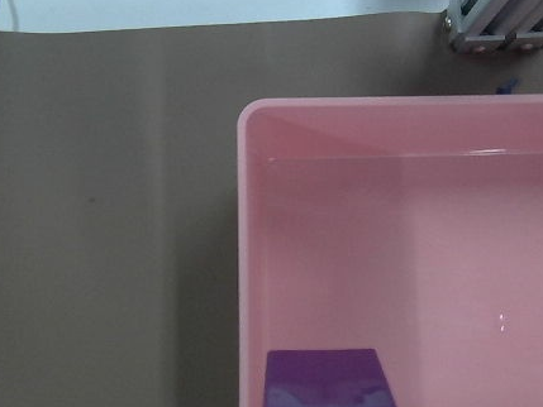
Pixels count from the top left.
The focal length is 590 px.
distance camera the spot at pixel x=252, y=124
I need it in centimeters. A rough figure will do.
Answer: 32 centimeters
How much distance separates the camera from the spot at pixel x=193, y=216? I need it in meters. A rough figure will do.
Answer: 0.39 meters
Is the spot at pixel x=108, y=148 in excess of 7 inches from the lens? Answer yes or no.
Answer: yes
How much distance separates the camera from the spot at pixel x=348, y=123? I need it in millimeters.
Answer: 345 millimeters
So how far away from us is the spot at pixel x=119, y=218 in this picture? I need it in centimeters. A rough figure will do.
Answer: 39 centimeters
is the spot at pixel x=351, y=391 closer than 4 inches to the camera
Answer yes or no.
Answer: no
